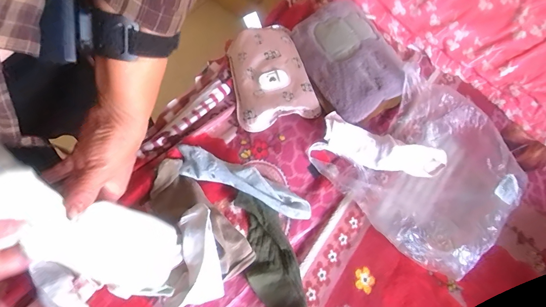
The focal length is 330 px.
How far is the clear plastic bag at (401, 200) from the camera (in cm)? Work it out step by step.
Edges: (326, 115), (479, 257)
True size ≈ 38.9 cm
Size in pixels = √((479 - 326)² + (257 - 115)²) = 209 px
Depth = focal length × true size / size in pixels = 330 × 38.9 / 209 = 61.4 cm
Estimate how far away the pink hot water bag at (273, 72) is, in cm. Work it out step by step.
Edges: (245, 29), (270, 126)
True size ≈ 20.4 cm
Size in pixels = √((270 - 245)² + (126 - 29)²) = 100 px
Depth = focal length × true size / size in pixels = 330 × 20.4 / 100 = 67.3 cm
